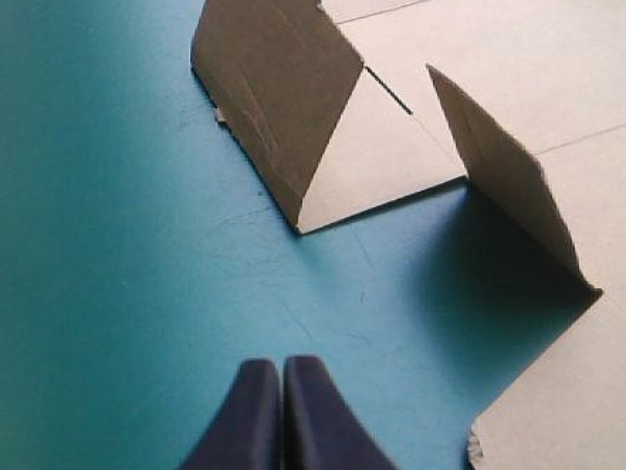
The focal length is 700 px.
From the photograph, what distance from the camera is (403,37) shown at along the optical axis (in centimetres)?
48.2

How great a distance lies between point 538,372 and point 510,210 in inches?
3.56

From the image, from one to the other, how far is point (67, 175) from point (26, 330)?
107mm

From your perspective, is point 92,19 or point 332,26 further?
point 92,19

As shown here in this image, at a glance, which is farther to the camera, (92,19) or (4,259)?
(92,19)

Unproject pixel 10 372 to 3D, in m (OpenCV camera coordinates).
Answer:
(-0.131, 0.060, 0.300)

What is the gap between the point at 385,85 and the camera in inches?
17.47

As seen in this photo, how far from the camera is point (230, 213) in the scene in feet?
1.204

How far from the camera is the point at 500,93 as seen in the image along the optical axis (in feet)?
1.435

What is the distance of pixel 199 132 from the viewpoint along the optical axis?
41.5 cm

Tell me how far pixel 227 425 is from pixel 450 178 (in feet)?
1.015

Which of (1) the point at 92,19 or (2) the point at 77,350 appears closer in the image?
(2) the point at 77,350

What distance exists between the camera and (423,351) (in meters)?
0.307

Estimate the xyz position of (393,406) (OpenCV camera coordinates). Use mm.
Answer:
(33, 70, 289)

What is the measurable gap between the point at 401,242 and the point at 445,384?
82 mm

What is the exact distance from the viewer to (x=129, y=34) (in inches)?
19.37

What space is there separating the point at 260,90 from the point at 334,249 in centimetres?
10.4

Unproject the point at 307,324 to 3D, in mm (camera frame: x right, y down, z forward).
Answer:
(-3, 40, 318)

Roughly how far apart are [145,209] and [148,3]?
0.225 metres

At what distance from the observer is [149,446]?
0.277 metres

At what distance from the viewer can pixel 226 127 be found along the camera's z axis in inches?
16.51
